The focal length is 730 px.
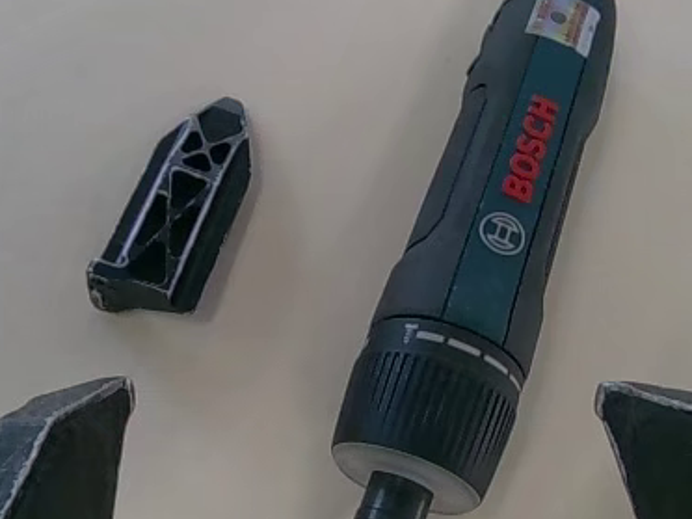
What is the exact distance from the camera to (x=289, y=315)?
188 mm

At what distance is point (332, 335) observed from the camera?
18.7 centimetres

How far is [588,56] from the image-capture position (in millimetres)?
212

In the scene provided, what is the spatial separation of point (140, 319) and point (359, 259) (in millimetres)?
59

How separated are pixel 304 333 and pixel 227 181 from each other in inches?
1.71

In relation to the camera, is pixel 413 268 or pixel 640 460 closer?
pixel 640 460

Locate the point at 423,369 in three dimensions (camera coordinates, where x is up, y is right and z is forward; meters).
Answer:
(-0.024, 0.017, 0.157)

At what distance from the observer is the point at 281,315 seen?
18.8cm

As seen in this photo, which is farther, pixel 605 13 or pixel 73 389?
pixel 605 13

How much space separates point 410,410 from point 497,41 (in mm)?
116

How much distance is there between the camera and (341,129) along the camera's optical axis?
0.217 m

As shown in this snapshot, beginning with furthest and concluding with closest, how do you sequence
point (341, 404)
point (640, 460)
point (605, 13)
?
point (605, 13) > point (341, 404) > point (640, 460)

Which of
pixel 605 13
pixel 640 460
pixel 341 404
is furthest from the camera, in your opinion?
pixel 605 13

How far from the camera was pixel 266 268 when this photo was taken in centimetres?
19.3

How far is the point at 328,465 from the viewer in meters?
0.171

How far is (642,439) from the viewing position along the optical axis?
0.299ft

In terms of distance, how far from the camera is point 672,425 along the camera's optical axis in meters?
0.084

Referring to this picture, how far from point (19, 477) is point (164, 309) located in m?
0.112

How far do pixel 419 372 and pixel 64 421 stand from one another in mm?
93

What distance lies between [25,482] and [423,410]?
0.326 feet

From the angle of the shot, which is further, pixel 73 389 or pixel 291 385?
pixel 291 385

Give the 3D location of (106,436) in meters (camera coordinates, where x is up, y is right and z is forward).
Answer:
(-0.022, -0.030, 0.089)

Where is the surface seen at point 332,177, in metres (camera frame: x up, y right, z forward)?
(0.022, -0.003, 0.209)
